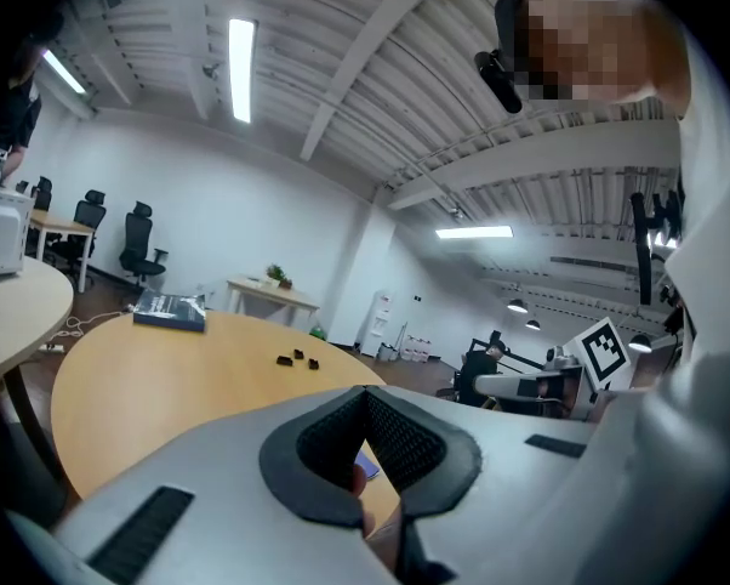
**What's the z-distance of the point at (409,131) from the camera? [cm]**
around 172.5 centimetres

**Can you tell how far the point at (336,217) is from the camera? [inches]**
around 115.5 inches

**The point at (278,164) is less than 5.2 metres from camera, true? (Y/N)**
Y

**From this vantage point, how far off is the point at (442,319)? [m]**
around 4.629 metres

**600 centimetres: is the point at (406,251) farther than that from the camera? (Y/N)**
N

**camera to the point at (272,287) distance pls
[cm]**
around 222.4 centimetres

